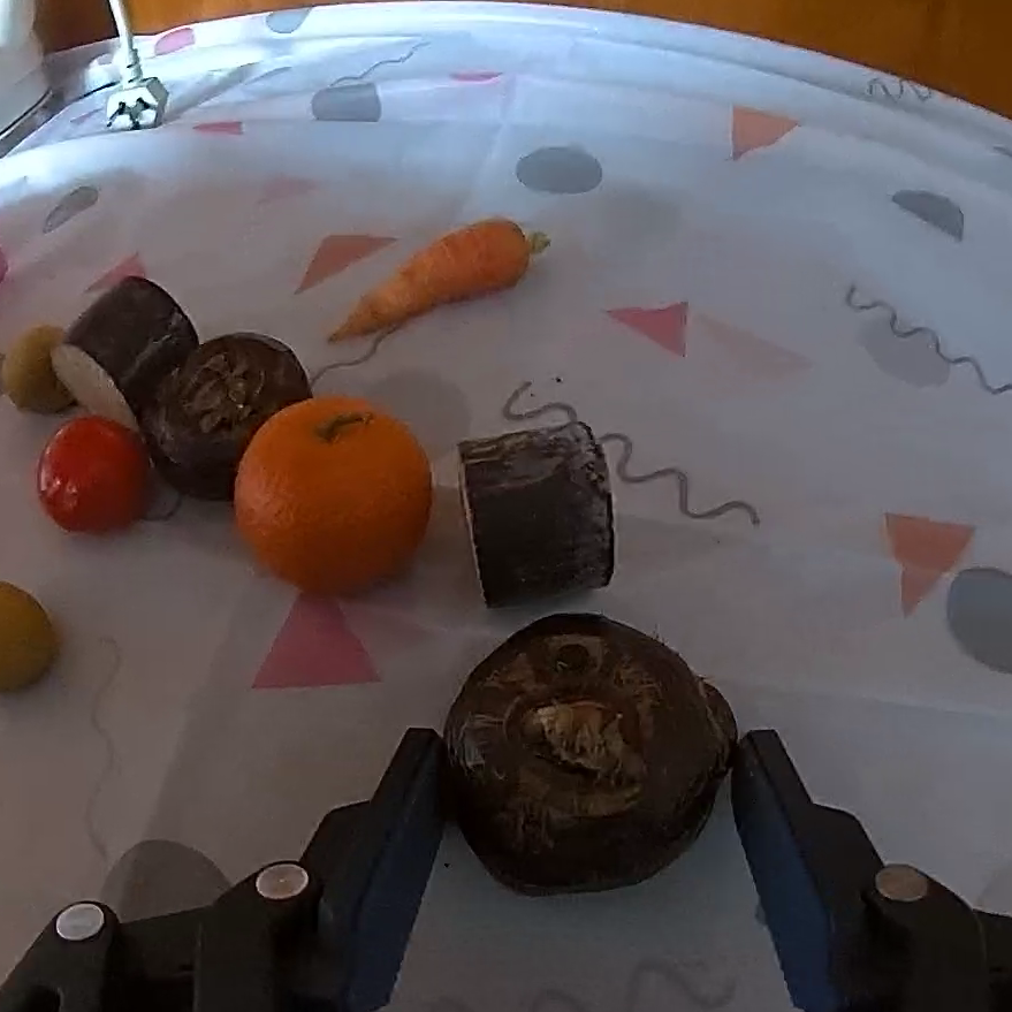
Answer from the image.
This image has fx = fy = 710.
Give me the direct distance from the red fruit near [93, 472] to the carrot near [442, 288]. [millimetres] 106 millimeters
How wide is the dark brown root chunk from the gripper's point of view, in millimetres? 45 millimeters
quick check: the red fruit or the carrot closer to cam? The red fruit
